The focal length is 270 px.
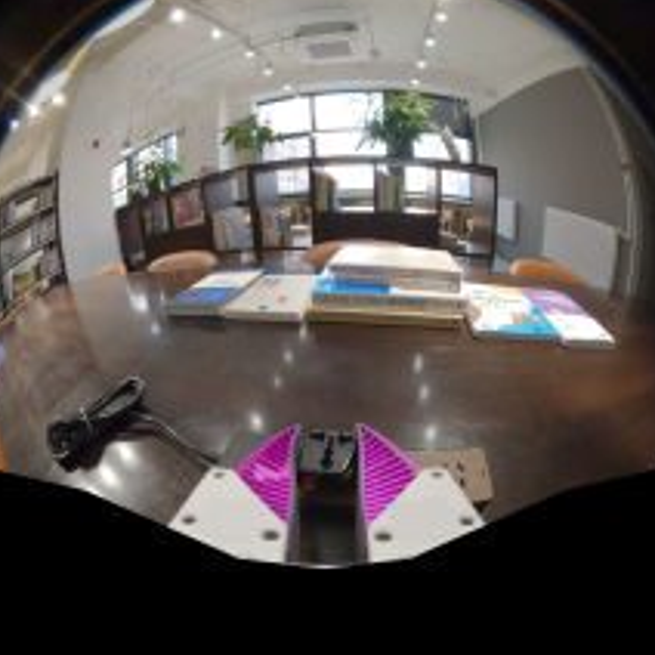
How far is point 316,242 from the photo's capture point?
5.423 feet

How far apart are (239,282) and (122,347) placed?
0.314 meters

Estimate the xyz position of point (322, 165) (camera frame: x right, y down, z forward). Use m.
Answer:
(-0.029, -1.097, 1.597)

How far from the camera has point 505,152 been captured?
3286 mm

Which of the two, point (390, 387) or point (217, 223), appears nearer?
point (390, 387)

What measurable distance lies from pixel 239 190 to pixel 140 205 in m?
3.706

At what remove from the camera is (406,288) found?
1.498 ft

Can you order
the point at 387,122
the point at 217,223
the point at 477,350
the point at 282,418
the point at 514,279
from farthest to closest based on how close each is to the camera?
the point at 217,223 → the point at 387,122 → the point at 514,279 → the point at 477,350 → the point at 282,418

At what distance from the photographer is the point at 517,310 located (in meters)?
0.453

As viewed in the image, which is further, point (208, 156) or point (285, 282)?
point (208, 156)

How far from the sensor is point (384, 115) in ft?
4.348

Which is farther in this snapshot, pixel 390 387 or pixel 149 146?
pixel 149 146

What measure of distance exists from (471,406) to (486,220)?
5.736 ft

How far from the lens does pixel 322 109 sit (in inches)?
180.30

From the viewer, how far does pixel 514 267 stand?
0.793 m

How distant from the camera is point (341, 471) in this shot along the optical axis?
6.09 inches

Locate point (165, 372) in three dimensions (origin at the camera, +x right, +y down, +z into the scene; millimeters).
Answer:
(-244, 68, 350)

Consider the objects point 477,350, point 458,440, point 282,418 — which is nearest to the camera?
point 458,440

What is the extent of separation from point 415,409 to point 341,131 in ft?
20.764

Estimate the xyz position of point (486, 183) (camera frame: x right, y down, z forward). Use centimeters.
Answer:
(109.2, -97.6, 140.8)

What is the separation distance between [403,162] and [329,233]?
677mm

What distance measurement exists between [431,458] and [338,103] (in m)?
6.664

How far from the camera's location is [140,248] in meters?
2.349
